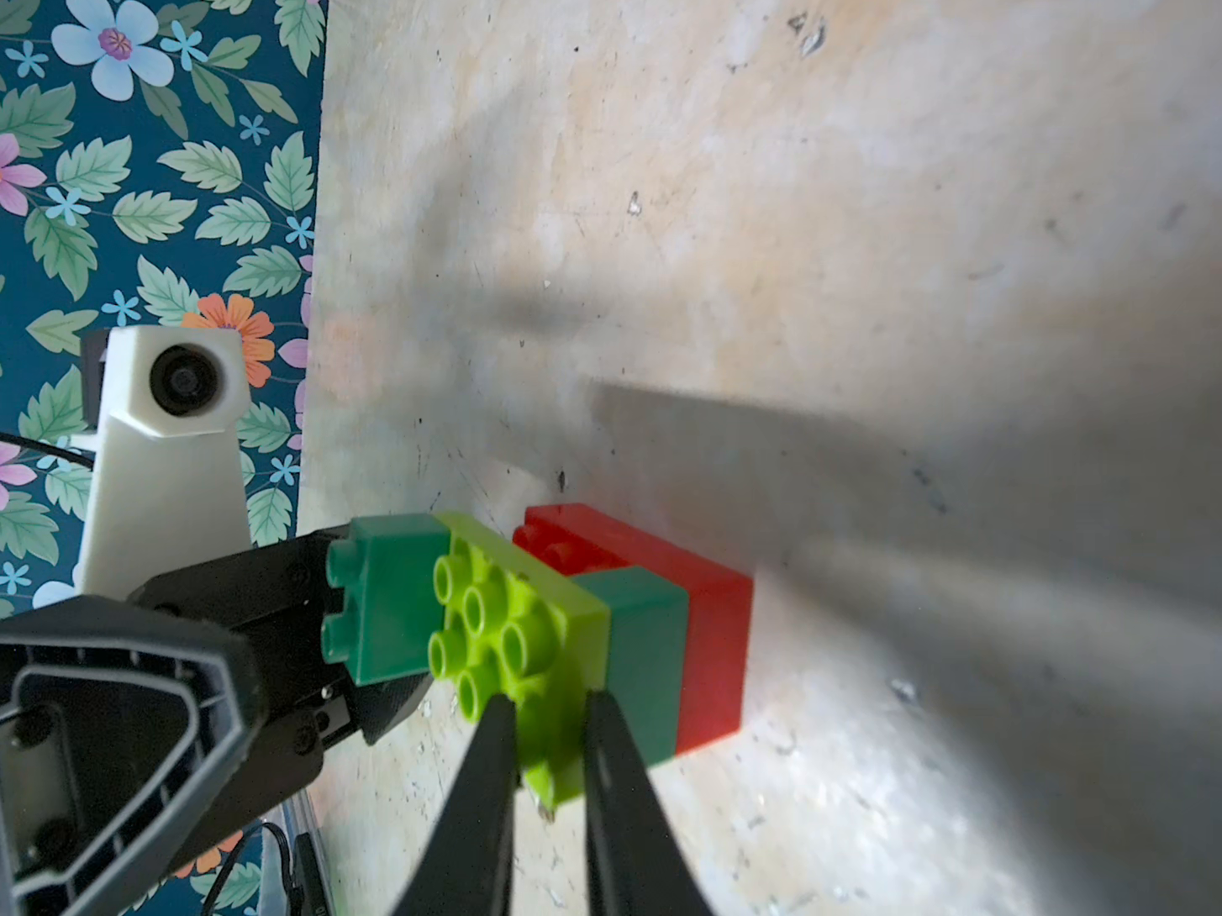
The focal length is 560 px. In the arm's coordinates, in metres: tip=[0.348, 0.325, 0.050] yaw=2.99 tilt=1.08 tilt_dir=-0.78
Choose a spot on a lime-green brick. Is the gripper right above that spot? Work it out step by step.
Lime-green brick: at (515, 636)
Going straight down, the gripper lands at: (703, 674)
Gap right in the picture: about 0.008 m, after correcting for the viewing angle (in raw pixels, the point is left of the landing spot)
Gap up in the picture: about 0.017 m
Picture right, in the arm's axes = (cos(yaw), sin(yaw)) = (cos(2.99), sin(2.99)) = (-0.989, 0.151)
Picture up, in the arm's axes = (-sin(yaw), cos(yaw)) = (-0.151, -0.989)
Move = gap right * picture right + gap up * picture up = 0.008 * (-0.989, 0.151) + 0.017 * (-0.151, -0.989) = (-0.010, -0.016) m
Goal = tip + move = (0.348, 0.325) + (-0.010, -0.016) = (0.338, 0.309) m
Distance to move = sqrt((-0.010)^2 + (-0.016)^2) = 0.019 m
Lined up (within 0.02 m)? 0.019 < 0.02, so yes
